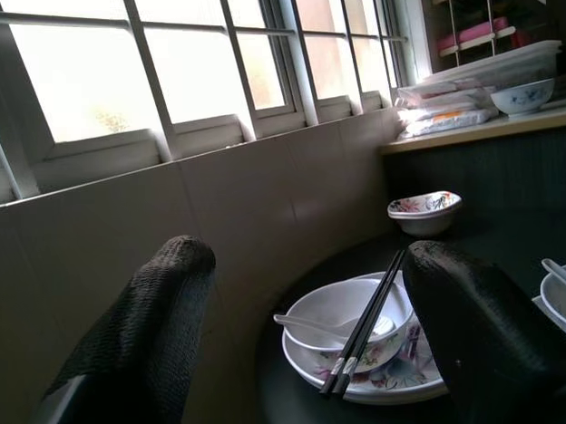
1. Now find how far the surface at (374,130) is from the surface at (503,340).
~82 centimetres
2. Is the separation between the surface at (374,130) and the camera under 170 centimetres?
yes
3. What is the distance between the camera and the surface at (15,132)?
~38 centimetres
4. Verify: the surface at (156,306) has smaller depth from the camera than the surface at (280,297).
yes
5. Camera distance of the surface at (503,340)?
~6 centimetres
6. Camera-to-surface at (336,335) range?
~37 centimetres
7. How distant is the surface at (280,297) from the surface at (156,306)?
~52 centimetres
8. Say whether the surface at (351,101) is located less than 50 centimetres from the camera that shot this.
no
